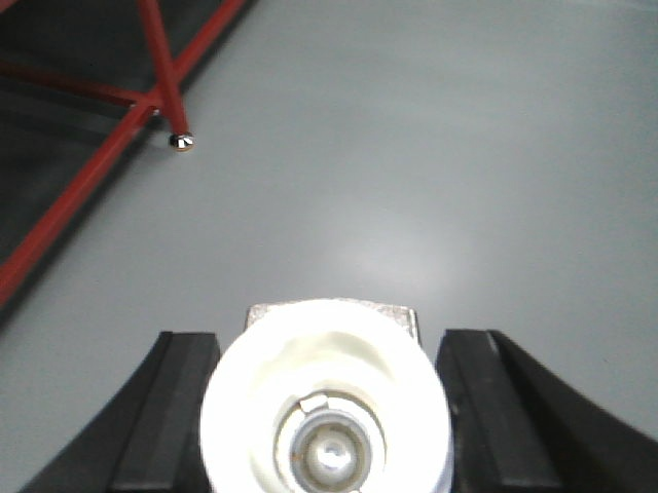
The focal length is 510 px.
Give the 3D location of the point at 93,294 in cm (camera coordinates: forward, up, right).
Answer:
(122.1, -15.4, -56.1)

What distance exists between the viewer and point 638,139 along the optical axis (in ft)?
5.87

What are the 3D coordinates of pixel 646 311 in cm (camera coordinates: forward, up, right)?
(135.4, -21.7, 83.9)

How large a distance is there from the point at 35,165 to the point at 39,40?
2.217 feet

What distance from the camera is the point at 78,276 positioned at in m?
1.24

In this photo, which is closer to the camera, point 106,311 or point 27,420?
point 27,420

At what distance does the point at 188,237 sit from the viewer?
135.2 centimetres

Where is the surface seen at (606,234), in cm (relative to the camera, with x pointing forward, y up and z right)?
(151.1, -1.5, 81.8)

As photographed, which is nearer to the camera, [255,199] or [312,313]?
[312,313]

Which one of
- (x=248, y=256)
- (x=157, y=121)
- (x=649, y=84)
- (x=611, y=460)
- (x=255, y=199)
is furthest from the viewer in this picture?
(x=649, y=84)

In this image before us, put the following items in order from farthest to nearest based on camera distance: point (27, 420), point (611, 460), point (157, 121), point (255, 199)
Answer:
1. point (157, 121)
2. point (255, 199)
3. point (27, 420)
4. point (611, 460)

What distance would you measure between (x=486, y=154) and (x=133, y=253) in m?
1.15

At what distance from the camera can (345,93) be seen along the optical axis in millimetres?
1883

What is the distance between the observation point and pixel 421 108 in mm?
1846

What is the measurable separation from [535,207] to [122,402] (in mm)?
1607

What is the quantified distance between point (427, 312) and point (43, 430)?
872 mm

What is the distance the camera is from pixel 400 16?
224.4 centimetres

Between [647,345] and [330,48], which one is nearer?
[647,345]

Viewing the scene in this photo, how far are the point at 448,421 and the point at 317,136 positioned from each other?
1.67 meters

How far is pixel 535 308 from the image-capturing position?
133.0 cm

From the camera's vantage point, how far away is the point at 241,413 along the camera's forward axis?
112 mm

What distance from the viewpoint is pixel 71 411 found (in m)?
1.06

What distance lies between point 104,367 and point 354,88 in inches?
50.58
